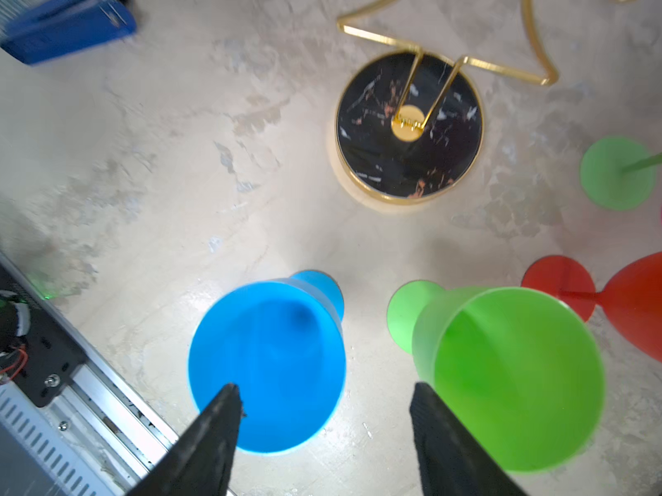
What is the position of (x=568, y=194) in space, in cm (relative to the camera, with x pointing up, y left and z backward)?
(5.5, -25.5, -30.5)

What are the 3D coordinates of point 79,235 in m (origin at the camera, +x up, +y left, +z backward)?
(0.014, 0.298, -0.325)

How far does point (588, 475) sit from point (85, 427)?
539 mm

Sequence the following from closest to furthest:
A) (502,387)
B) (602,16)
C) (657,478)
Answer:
(502,387)
(657,478)
(602,16)

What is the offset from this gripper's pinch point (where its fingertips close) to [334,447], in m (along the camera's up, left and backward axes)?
(-0.150, -0.007, -0.206)

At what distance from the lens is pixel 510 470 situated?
0.453 feet

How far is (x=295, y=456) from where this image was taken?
0.301 m

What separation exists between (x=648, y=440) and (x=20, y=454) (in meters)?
0.674

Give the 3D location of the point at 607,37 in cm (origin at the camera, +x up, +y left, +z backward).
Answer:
(21.9, -30.6, -31.2)

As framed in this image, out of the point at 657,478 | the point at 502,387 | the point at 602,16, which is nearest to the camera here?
the point at 502,387

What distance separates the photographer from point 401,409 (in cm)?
30.0

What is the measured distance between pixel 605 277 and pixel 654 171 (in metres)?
0.120

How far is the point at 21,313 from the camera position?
1.003 ft

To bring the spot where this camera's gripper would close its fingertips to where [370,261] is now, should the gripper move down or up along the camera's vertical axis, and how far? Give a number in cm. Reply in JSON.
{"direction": "up", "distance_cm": 3.5}

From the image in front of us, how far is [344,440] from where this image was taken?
301mm

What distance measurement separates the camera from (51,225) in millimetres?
328

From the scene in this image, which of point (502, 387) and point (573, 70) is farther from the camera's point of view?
point (573, 70)

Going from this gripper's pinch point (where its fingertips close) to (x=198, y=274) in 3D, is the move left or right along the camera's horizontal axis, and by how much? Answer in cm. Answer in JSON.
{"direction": "left", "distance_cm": 14.8}

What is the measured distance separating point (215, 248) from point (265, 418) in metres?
0.205

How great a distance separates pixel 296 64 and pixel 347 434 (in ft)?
1.288

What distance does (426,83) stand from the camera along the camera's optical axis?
29.7cm

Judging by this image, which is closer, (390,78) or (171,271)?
(390,78)

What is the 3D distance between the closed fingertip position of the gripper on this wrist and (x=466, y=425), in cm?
11.9

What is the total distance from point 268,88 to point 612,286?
14.35 inches

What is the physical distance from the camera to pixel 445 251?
307 mm

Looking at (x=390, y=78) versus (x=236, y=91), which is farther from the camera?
(x=236, y=91)

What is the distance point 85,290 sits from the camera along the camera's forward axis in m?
0.321
